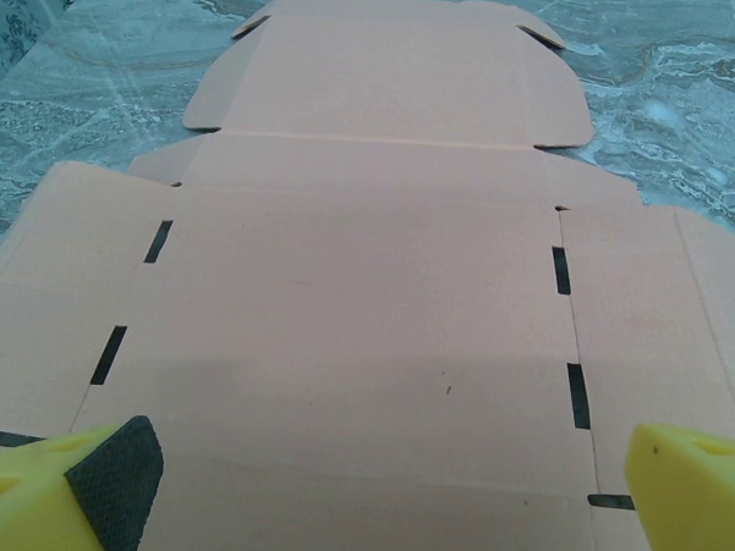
Input: Estimate the distance from the camera to point (118, 448). In inches, please. Format: JSON
Output: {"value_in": 3.3}
Input: Estimate the distance from the camera to point (691, 324). In inches, please. Format: JSON
Output: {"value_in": 6.6}
Input: Estimate how far from the lens point (230, 358) is. In inches, please. Format: JSON
Output: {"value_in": 6.6}
Input: camera to point (312, 400) distance pls
In inches, please. Format: JSON
Output: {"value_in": 6.3}
